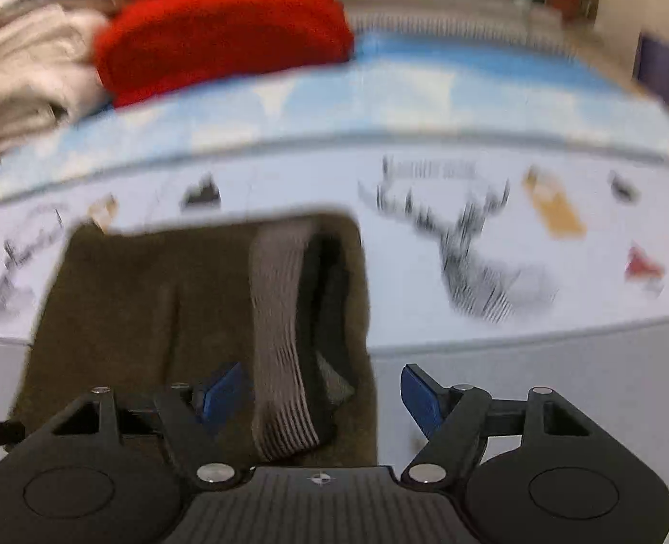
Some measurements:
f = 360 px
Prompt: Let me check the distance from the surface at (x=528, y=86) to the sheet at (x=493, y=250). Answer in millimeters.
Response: 550

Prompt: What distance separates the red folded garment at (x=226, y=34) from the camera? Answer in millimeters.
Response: 574

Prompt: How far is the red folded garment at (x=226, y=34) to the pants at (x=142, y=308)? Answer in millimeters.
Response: 598

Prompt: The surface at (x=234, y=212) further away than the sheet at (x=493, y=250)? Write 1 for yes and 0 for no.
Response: 1

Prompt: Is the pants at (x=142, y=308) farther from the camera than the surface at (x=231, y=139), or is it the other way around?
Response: surface at (x=231, y=139)

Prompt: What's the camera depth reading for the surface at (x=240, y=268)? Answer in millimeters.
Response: 235

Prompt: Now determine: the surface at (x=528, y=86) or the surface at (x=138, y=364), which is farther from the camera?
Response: surface at (x=528, y=86)

